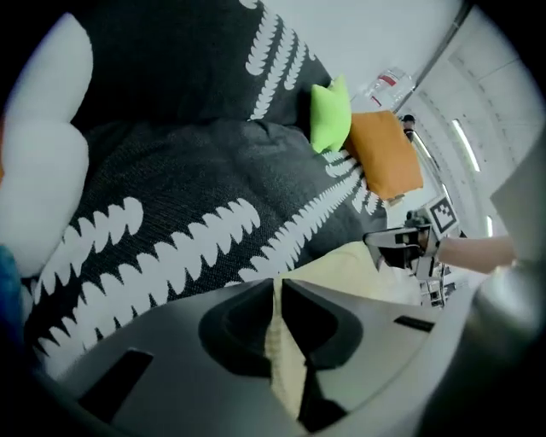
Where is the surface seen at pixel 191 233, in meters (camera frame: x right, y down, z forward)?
(-0.079, 0.015, 0.108)

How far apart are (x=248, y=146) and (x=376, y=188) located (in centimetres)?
63.9

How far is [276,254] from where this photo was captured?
145mm

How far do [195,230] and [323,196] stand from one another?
9.73 inches

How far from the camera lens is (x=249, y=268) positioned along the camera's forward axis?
0.396 ft

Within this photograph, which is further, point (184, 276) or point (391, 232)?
point (391, 232)

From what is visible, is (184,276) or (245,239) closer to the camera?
(184,276)

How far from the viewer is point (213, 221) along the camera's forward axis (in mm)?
126

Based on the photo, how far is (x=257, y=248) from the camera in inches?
5.39

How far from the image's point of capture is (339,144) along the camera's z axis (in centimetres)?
47.8

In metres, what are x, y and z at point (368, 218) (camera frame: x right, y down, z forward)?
(0.313, 0.005, 0.380)

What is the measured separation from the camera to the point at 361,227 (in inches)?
12.34

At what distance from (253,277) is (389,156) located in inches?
30.96

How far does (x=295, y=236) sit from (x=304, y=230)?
0.024 metres

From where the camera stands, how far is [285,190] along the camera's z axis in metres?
0.220

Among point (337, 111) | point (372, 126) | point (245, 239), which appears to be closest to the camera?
point (245, 239)

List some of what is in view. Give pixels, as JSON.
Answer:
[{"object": "yellow cloth", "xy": [286, 363]}]

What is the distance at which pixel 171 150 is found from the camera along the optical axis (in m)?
0.131
